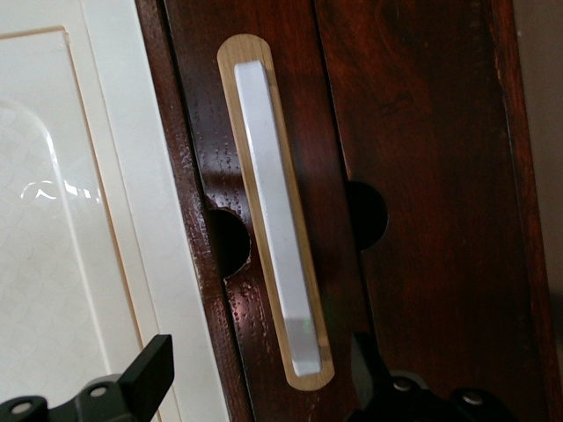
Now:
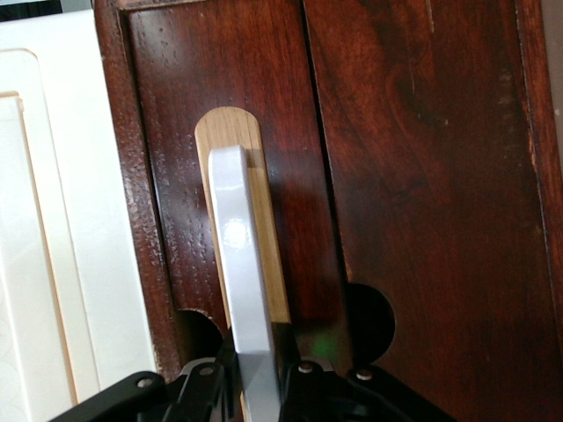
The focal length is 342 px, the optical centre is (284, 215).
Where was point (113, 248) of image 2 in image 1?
[150, 159]
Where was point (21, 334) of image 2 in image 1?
[76, 235]
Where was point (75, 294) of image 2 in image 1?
[119, 199]
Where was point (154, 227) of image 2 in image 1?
[185, 137]
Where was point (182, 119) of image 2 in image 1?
[205, 46]
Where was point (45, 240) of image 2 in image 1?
[92, 154]
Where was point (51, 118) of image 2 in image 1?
[94, 48]
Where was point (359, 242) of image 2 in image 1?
[356, 147]
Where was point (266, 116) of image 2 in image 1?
[276, 42]
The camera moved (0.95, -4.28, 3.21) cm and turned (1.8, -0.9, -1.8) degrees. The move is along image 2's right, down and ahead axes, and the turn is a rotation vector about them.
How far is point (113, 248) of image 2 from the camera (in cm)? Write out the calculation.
In image 1: (150, 159)
Lens distortion: small
With the camera's turn undone = (150, 159) rotated by (-1.8, 0.9, 1.8) degrees = (158, 166)
Shift in y = 166 - 248 = -82 px
Pixels from centre = 166 - 215 = -49 px
Depth = (focal length × move down - pixels from centre × move ahead) / shift = (342 × (-4.28) - (-49) × 3.21) / (-82) = (-1463.76 - (-157.29)) / (-82) = -1306.47 / (-82) = 15.9 cm
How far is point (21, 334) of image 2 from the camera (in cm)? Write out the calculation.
In image 1: (76, 235)
Lens distortion: small
With the camera's turn undone = (76, 235) rotated by (-1.8, 0.9, 1.8) degrees = (82, 239)
Shift in y = 239 - 334 = -95 px
Pixels from centre = 239 - 215 = 24 px
Depth = (focal length × move down - pixels from centre × move ahead) / shift = (342 × (-4.28) - 24 × 3.21) / (-95) = (-1463.76 - 77.04) / (-95) = -1540.8 / (-95) = 16.2 cm
